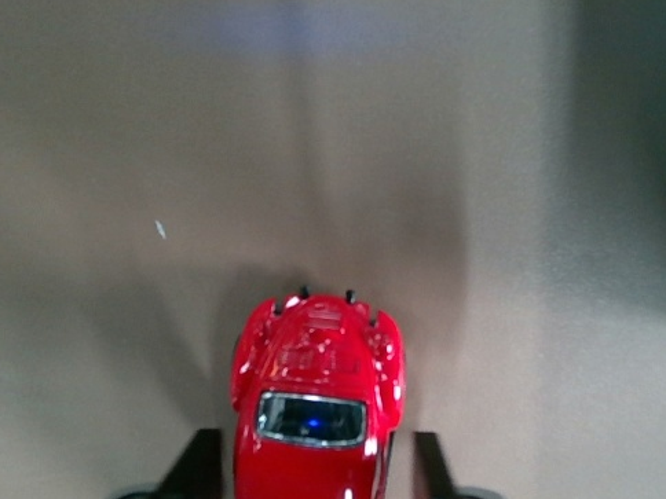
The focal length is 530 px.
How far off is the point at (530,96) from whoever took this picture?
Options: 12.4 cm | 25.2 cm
12.4 cm

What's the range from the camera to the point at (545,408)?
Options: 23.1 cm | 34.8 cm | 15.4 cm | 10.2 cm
15.4 cm

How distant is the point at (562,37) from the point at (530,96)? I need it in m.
0.014 m

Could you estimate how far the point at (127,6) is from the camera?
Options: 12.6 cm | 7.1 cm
12.6 cm

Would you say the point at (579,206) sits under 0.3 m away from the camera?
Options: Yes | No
Yes

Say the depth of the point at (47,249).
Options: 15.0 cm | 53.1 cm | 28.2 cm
15.0 cm

